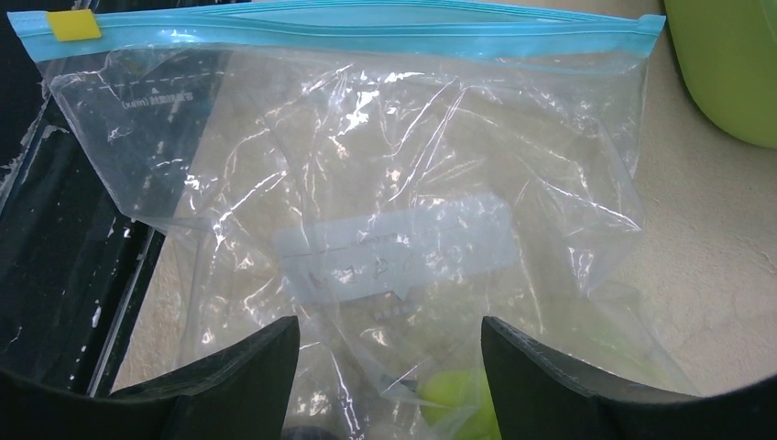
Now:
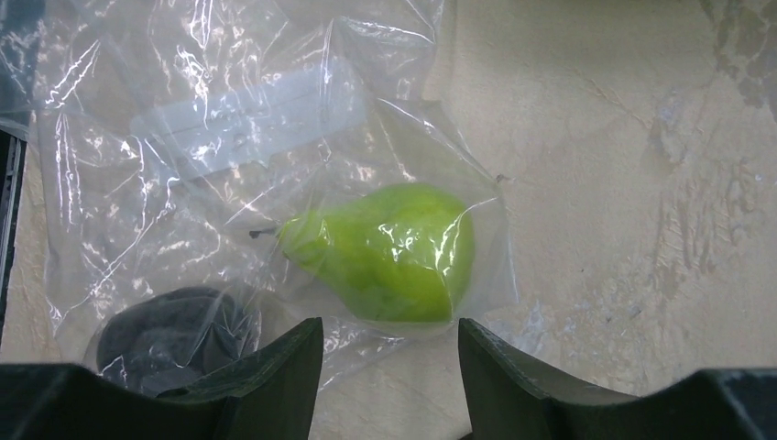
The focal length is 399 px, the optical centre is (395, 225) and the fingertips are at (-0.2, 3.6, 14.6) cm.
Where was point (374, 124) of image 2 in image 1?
[520, 271]
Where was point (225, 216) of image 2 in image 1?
[354, 348]
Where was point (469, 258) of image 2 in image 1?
out of view
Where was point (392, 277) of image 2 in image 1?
out of view
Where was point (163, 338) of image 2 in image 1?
out of view
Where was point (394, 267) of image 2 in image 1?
out of view
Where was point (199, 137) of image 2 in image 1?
[342, 259]
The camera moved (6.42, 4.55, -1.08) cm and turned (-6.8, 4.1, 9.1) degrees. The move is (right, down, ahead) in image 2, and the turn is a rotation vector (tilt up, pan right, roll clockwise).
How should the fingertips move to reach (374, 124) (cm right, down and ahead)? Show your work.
Match in image 1: (520, 271)
Lens distortion: small
Corrected for the turn = (520, 271) rotated by (6.8, -4.1, -9.1) degrees = (491, 206)
Parallax in x = 491 - 374 = 117 px
Pixels from centre = 491 - 395 = 96 px
Depth = (focal length * move right - pixels from centre * move ahead) / parallax = (399 * 6.42 - 96 * (-1.08)) / 117 = (2561.58 - (-103.68)) / 117 = 2665.26 / 117 = 22.8 cm
Right of the camera = (x - centre x) * depth / focal length = (374 - 395) * 22.8 / 399 = -1.2 cm
Down from the camera = (y - centre y) * depth / focal length = (124 - 225) * 22.8 / 399 = -5.8 cm
From the fingertips = (right, down, depth) - fingertips = (-1.2, -5.8, 22.8) - (-0.2, 3.6, 14.6) = (-1.0, -9.4, 8.2) cm
Would the fingertips close on that exact spot? no
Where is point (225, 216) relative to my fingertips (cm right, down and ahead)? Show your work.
Match in image 1: (354, 348)
Lens distortion: small
Corrected for the turn = (354, 348) rotated by (6.8, -4.1, -9.1) degrees = (343, 306)
Parallax in x = 343 - 225 = 118 px
Pixels from centre = 343 - 395 = -52 px
Depth = (focal length * move right - pixels from centre * move ahead) / parallax = (399 * 6.42 - (-52) * (-1.08)) / 118 = (2561.58 - 56.16) / 118 = 2505.42 / 118 = 21.2 cm
Right of the camera = (x - centre x) * depth / focal length = (225 - 395) * 21.2 / 399 = -9.0 cm
Down from the camera = (y - centre y) * depth / focal length = (216 - 225) * 21.2 / 399 = -0.5 cm
From the fingertips = (right, down, depth) - fingertips = (-9.0, -0.5, 21.2) - (-0.2, 3.6, 14.6) = (-8.8, -4.1, 6.6) cm
Would the fingertips close on that exact spot? no
